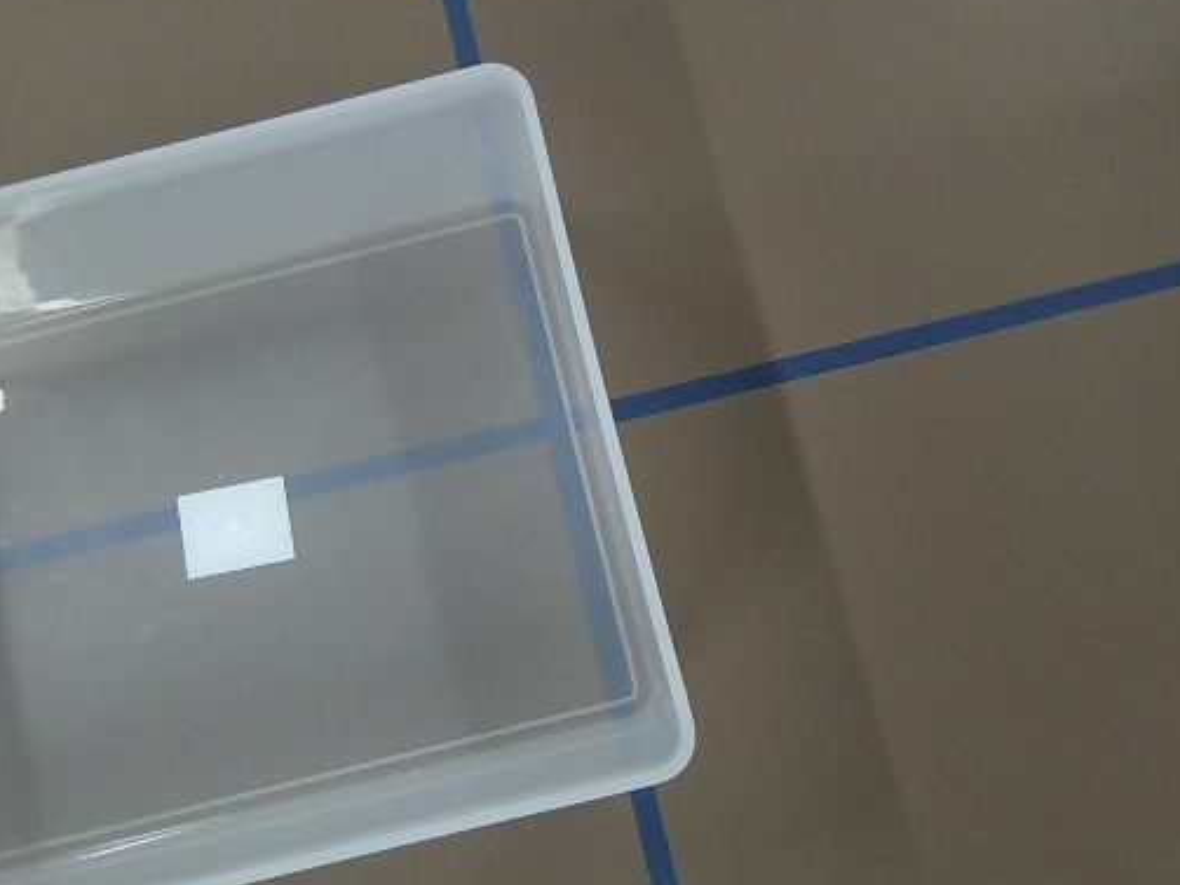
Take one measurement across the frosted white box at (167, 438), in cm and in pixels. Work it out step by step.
Actual span: about 24.1 cm
Edge pixels: (101, 164), (273, 874)
Apparent span = sqrt((273 - 101)^2 + (874 - 164)^2) = 731 px
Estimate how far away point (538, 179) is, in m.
0.376
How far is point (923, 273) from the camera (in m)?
0.457
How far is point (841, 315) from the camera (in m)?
0.456
